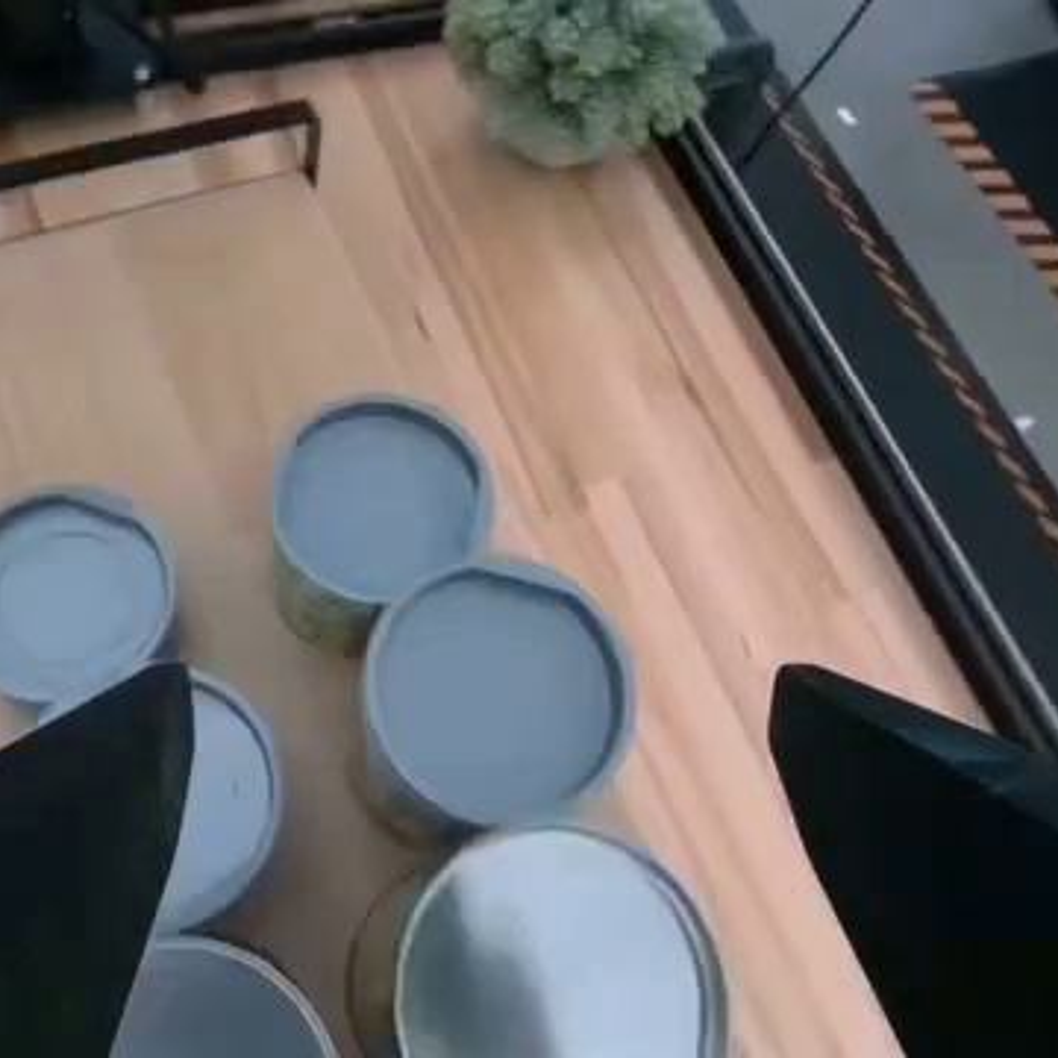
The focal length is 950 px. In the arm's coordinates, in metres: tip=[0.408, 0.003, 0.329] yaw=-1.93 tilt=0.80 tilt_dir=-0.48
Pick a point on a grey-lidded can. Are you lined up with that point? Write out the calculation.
Grey-lidded can: at (377, 480)
Spot straight below the gripper: (362, 864)
Error right in the image ≈ -0.002 m
Error up in the image ≈ 0.100 m
Image right, in the arm's axes = (cos(yaw), sin(yaw)) = (cos(-1.93), sin(-1.93)) = (-0.352, -0.936)
Image up, in the arm's axes = (-sin(yaw), cos(yaw)) = (0.936, -0.352)
Move = error right × image right + error up × image up = -0.002 × (-0.352, -0.936) + 0.100 × (0.936, -0.352) = (0.094, -0.033) m
New position = tip + move = (0.408, 0.003) + (0.094, -0.033) = (0.502, -0.030) m
Length of the move = √(0.094² + (-0.033)²) = 0.100 m
Lined up (within 0.02 m)? 0.100 ≥ 0.02, so no
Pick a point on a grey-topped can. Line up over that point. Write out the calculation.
Grey-topped can: at (57, 571)
Spot straight below the gripper: (362, 864)
Error right in the image ≈ -0.091 m
Error up in the image ≈ 0.075 m
Image right, in the arm's axes = (cos(yaw), sin(yaw)) = (cos(-1.93), sin(-1.93)) = (-0.352, -0.936)
Image up, in the arm's axes = (-sin(yaw), cos(yaw)) = (0.936, -0.352)
Move = error right × image right + error up × image up = -0.091 × (-0.352, -0.936) + 0.075 × (0.936, -0.352) = (0.102, 0.059) m
New position = tip + move = (0.408, 0.003) + (0.102, 0.059) = (0.510, 0.062) m
Length of the move = √(0.102² + 0.059²) = 0.118 m
Lined up before moving (within 0.02 m)? 0.118 ≥ 0.02, so no
